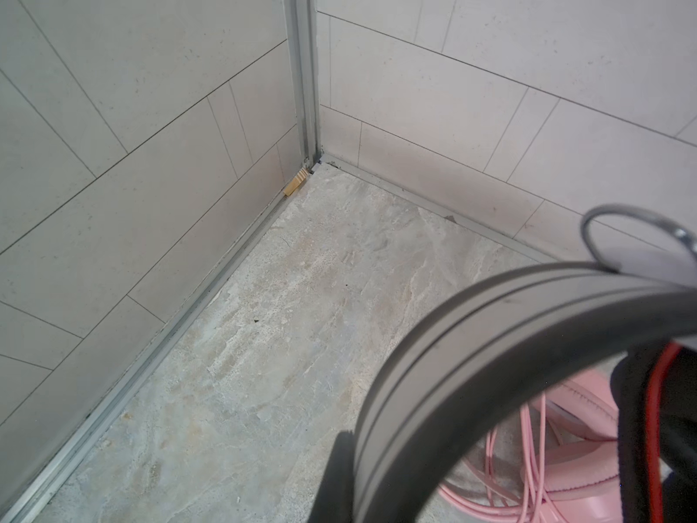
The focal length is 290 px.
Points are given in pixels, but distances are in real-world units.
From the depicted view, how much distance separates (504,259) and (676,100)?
23.8 cm

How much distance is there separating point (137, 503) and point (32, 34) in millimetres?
392

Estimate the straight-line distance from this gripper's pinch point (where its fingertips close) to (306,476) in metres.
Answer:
0.279

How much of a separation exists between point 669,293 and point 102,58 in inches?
14.86

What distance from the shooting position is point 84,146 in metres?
0.273

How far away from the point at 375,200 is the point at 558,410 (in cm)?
36.9

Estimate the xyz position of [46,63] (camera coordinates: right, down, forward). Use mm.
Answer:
(-226, -139, 234)

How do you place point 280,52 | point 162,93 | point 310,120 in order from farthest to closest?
point 310,120 → point 280,52 → point 162,93

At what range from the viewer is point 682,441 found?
8.3 cm

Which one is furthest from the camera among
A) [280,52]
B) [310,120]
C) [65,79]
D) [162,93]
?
[310,120]

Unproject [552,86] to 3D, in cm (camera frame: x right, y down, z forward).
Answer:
(23.4, -18.7, 34.0)

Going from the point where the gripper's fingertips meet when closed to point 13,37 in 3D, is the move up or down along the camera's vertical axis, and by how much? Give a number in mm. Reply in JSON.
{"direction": "up", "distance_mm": 200}

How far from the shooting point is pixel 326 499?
6.8 cm

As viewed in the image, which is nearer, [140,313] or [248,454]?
[248,454]

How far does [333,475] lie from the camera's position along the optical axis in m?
0.073

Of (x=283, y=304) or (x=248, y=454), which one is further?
(x=283, y=304)

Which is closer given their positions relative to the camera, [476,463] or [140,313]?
[476,463]

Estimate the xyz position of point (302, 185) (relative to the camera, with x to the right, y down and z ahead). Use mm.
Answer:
(-80, -121, 521)

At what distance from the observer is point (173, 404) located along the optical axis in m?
0.342

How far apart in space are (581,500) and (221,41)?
1.843 feet

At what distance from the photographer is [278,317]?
0.399m

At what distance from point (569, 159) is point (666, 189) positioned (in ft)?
0.364

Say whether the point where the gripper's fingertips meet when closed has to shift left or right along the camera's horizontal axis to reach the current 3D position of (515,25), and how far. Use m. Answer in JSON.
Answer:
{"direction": "right", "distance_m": 0.178}

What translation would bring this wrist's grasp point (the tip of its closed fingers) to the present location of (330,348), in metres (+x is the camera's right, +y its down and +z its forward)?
(-0.025, 0.052, 0.289)

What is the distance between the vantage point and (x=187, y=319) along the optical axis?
0.407 m

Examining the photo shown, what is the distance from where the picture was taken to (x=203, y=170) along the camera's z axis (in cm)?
39.7

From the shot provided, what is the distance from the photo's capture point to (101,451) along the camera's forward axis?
315 mm
